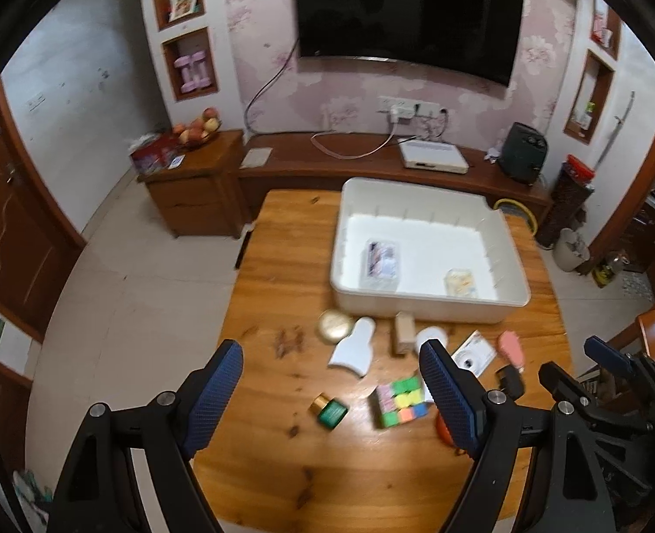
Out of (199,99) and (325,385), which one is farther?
(199,99)

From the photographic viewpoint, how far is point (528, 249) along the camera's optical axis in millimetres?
485

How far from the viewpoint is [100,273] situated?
1.265 meters

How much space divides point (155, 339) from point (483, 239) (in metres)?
1.321

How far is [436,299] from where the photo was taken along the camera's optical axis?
0.328 meters

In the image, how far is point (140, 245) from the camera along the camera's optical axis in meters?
1.386

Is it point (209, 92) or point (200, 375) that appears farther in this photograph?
point (209, 92)

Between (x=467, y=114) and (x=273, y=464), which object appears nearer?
(x=273, y=464)

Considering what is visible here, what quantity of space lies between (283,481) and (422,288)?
0.367 metres

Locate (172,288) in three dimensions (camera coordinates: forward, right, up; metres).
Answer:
(1.201, -0.796, -0.108)

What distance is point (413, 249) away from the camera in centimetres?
48.0

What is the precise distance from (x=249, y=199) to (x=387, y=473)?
132.5cm

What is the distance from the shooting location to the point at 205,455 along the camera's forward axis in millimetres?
275

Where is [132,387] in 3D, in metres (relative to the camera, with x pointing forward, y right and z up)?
(0.884, -0.892, -0.547)

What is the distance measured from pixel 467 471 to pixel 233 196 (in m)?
1.334

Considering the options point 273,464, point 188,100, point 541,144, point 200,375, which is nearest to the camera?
point 200,375

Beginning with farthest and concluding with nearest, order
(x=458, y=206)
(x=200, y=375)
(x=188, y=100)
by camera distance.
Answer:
(x=188, y=100) > (x=458, y=206) > (x=200, y=375)

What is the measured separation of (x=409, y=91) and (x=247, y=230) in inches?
45.00

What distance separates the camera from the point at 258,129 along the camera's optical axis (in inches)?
53.46

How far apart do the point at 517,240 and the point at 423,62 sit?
3.213 ft

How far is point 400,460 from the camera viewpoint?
275 millimetres

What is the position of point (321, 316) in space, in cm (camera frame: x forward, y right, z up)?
(38.8, -0.9, -7.3)

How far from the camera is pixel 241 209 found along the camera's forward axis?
133.3cm
